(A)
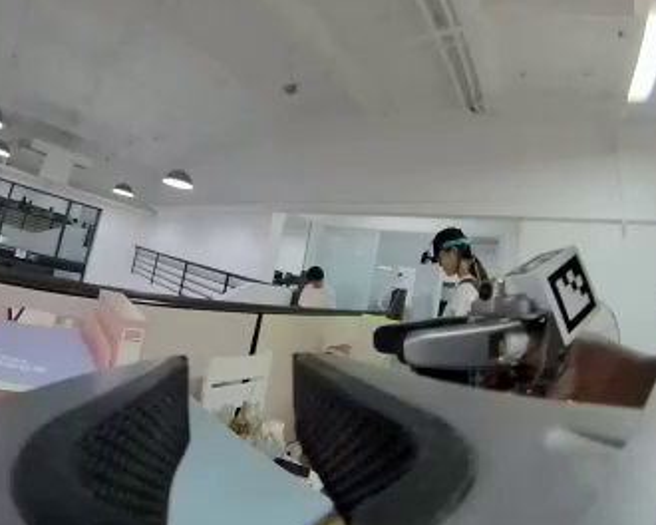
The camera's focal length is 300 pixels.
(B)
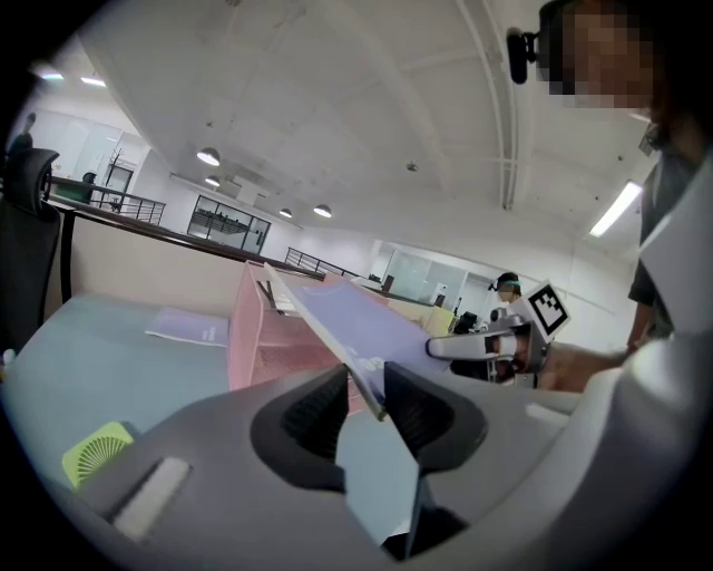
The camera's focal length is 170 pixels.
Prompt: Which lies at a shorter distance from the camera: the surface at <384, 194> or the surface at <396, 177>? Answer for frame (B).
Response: surface at <396, 177>

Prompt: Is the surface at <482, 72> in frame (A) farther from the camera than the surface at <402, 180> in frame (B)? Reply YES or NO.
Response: NO

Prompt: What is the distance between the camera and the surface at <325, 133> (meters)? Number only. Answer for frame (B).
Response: 2.70

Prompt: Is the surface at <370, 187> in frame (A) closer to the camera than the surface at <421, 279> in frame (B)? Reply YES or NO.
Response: YES

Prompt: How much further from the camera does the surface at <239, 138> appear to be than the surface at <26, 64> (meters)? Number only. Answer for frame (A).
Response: 2.57

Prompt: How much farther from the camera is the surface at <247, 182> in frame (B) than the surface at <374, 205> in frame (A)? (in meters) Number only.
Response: 0.74

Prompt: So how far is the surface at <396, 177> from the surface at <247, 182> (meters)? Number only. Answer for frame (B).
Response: 4.88

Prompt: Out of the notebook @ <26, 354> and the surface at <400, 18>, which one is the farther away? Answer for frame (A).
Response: surface at <400, 18>

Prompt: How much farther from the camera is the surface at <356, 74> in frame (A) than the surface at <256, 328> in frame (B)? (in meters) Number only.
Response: 2.95

